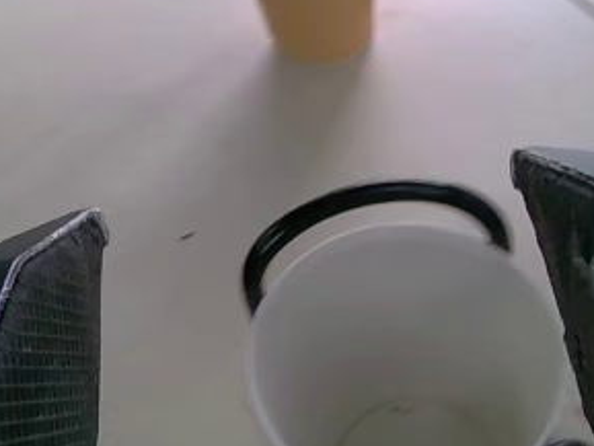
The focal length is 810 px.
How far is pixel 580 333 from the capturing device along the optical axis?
88mm

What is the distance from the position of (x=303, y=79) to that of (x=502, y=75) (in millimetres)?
101

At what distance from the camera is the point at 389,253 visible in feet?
0.721

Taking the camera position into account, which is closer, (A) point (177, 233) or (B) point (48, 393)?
(B) point (48, 393)

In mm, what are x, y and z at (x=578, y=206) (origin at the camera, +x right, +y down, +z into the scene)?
(28, -2, 83)

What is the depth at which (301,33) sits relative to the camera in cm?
41.2

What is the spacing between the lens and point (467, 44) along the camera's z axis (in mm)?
429

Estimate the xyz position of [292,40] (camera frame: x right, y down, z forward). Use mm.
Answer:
(-2, -96, 420)

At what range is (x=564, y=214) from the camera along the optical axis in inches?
3.45

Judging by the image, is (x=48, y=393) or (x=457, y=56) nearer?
(x=48, y=393)

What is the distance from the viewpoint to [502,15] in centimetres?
44.2

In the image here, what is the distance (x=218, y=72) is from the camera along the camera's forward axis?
1.424 ft

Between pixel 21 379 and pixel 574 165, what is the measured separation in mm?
60

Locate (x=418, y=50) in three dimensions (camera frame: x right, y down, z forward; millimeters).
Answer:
(64, -92, 429)

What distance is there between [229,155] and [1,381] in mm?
330

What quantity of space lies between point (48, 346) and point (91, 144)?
344 mm

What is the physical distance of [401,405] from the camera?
0.272 m

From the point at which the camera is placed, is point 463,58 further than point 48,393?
Yes

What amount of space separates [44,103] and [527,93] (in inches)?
9.99

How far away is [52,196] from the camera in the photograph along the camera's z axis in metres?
0.390

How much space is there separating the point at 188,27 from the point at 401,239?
28.6cm
